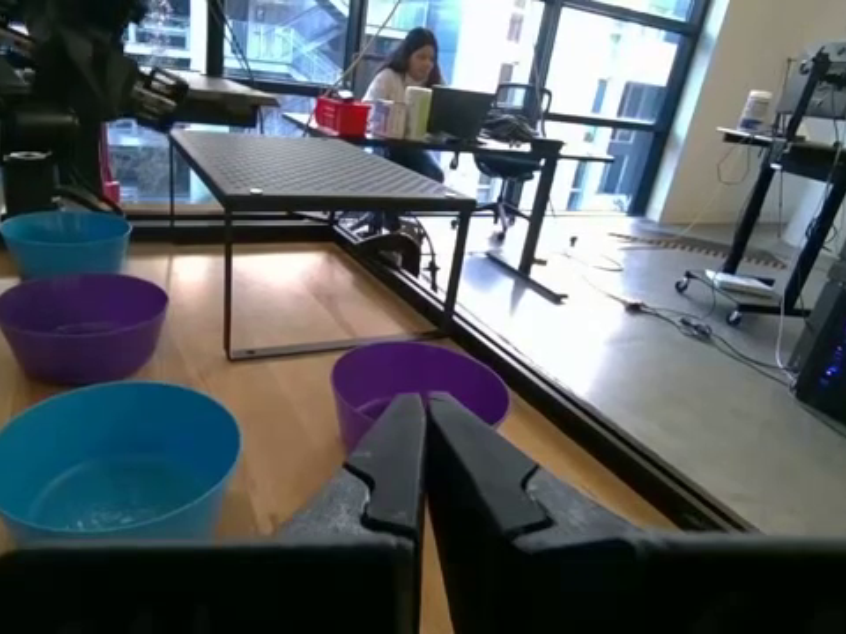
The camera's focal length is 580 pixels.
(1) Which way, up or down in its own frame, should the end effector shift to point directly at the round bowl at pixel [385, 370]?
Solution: down
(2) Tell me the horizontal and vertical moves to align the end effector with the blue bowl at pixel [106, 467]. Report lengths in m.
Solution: 0.162m to the left, 0.136m down
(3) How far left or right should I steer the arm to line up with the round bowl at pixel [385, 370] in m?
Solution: 0.002m to the left
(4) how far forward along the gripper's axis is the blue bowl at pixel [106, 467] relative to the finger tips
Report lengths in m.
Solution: approximately 0.177m
